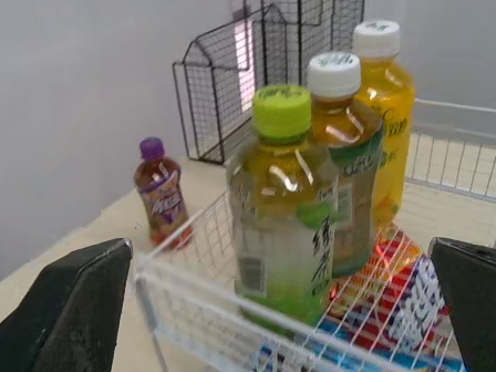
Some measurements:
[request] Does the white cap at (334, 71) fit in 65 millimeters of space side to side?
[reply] yes
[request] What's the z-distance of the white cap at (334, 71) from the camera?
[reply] Roughly 24.8 centimeters from the viewpoint.
